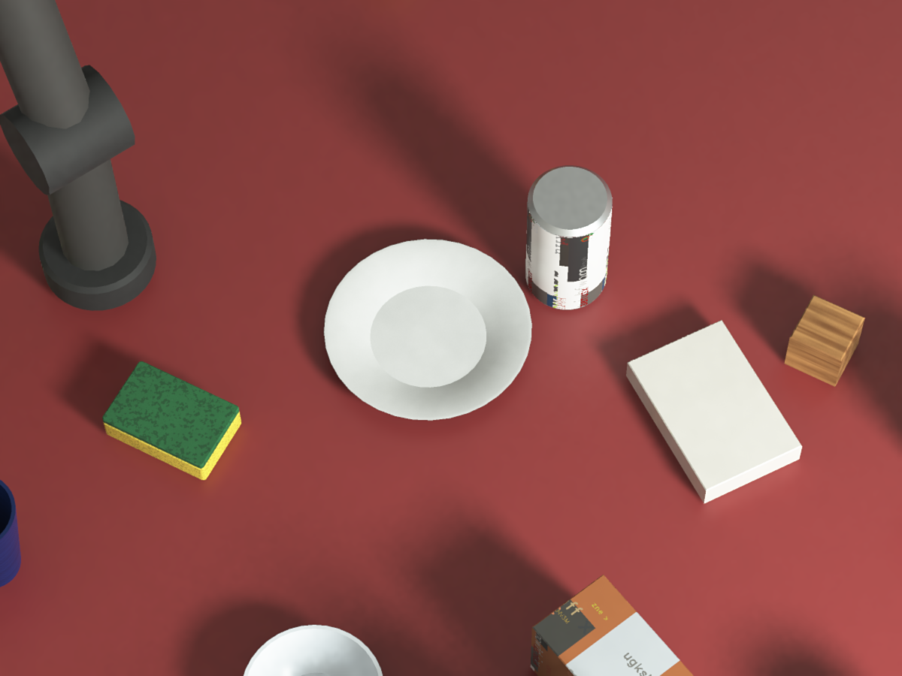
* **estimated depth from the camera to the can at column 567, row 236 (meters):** 2.05
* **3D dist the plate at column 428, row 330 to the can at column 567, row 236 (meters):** 0.16
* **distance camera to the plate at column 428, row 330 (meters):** 2.15
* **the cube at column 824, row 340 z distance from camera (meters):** 2.09
